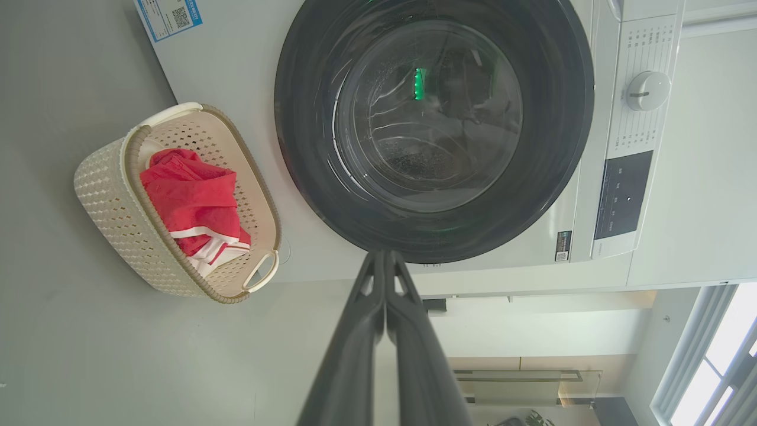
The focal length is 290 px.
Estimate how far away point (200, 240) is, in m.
0.460
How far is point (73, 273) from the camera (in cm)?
36.7
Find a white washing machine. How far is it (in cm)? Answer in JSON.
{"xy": [615, 107], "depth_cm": 43.6}
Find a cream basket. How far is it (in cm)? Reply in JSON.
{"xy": [112, 200], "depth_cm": 34.8}
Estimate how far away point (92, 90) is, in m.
0.384
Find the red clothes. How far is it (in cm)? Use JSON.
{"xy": [193, 200], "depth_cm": 41.7}
